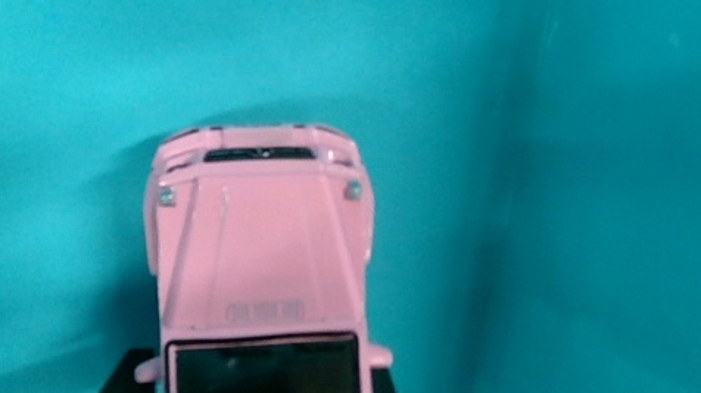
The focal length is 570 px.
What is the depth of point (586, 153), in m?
0.15
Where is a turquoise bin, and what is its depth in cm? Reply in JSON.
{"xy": [517, 2], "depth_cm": 16.1}
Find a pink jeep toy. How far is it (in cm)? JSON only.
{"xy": [261, 211], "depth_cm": 12.6}
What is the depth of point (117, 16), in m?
0.13
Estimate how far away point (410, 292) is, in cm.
18.6
